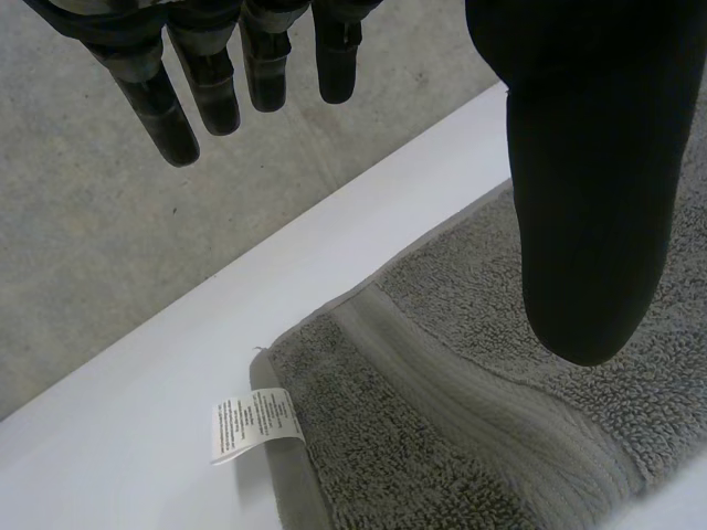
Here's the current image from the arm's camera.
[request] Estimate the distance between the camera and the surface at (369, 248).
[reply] 46.4 centimetres
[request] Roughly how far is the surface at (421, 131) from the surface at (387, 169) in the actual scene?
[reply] 11.8 centimetres
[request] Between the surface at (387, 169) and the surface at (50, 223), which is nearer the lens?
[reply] The surface at (50, 223)
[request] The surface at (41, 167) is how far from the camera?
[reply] 49.6 centimetres
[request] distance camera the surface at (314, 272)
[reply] 48.1 centimetres
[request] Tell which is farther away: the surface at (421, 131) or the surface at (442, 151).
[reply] The surface at (421, 131)
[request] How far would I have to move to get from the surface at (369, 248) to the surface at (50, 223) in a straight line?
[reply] 38.2 centimetres
